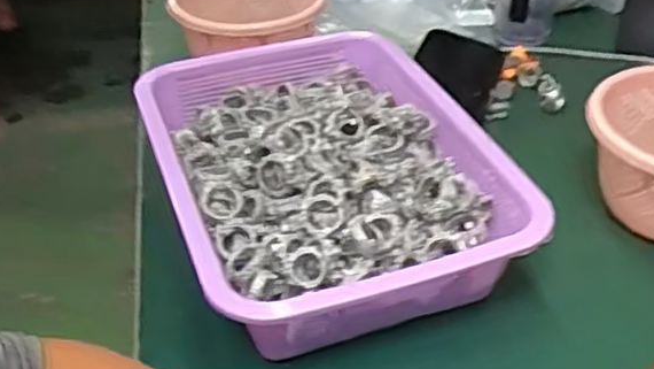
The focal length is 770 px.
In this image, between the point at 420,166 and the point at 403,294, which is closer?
the point at 403,294

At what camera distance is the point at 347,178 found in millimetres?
530

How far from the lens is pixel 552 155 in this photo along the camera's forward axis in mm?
672

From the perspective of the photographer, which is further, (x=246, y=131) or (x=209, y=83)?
(x=209, y=83)

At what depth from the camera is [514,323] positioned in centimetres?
51.6

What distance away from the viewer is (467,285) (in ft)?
1.59

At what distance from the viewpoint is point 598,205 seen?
610 mm

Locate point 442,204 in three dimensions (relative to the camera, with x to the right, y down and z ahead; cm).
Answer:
(7.6, 1.3, 50.9)

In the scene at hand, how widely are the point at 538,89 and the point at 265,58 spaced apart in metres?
0.28

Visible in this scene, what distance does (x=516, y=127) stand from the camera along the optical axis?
0.72m

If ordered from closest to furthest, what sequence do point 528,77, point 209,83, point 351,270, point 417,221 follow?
1. point 351,270
2. point 417,221
3. point 209,83
4. point 528,77

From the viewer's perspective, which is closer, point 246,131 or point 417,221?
point 417,221

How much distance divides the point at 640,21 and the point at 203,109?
0.51 metres

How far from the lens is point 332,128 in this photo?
56.8 cm

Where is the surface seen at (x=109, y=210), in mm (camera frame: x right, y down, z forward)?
(-506, 61, 1802)

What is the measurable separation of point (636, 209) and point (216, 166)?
0.31 m

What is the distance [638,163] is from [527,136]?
0.591ft

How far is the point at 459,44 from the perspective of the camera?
0.80m

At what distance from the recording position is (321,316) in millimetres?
441

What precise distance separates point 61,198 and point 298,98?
142.2 cm

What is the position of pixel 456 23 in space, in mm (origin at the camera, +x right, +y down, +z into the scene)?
(152, -189, 907)

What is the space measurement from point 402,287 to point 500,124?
1.071ft

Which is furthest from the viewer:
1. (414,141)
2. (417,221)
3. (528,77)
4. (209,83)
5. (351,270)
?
(528,77)
